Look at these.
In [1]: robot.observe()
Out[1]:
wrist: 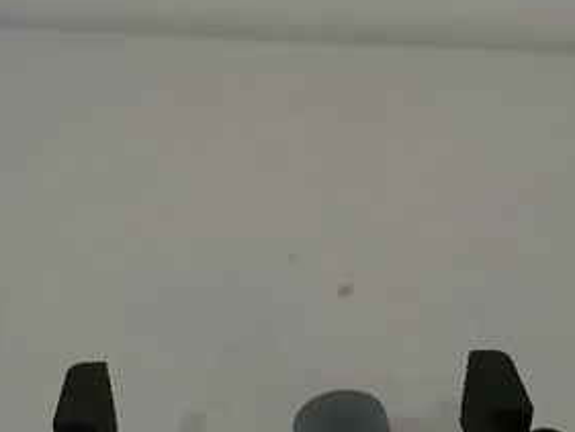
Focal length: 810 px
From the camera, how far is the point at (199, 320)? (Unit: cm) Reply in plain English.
Roughly 32.0 cm from the viewpoint.
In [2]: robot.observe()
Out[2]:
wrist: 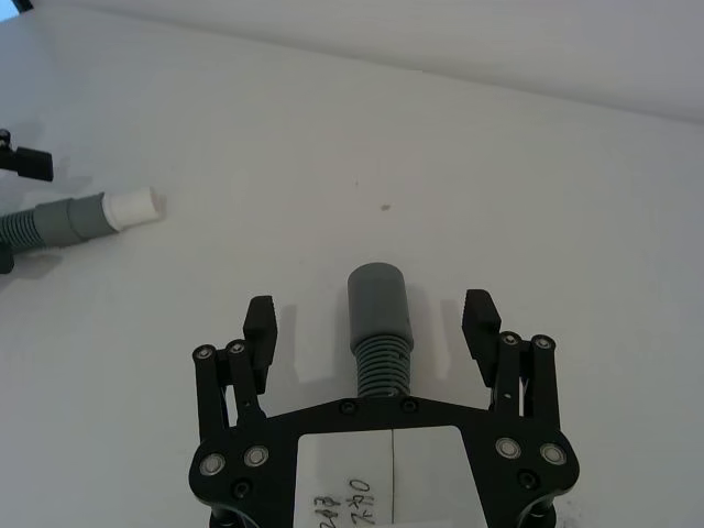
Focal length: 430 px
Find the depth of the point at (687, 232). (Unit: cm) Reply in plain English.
The point at (687, 232) sits about 23.4 cm away.
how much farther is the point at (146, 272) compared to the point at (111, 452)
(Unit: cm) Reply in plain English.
It's 6.2 cm farther away.
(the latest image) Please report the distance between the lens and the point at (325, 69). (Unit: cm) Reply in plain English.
Close to 37.5 cm.
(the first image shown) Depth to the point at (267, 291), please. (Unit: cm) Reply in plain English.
32.7 cm, roughly.
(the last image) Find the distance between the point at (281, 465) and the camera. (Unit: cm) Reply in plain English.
It's roughly 10.3 cm from the lens.
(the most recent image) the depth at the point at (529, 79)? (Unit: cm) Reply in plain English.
It's roughly 34.5 cm from the lens.
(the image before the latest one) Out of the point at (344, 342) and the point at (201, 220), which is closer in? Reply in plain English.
The point at (344, 342) is in front.
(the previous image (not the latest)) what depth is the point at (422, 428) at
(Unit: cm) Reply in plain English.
It's 26.4 cm away.
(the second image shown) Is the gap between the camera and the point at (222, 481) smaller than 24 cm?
yes
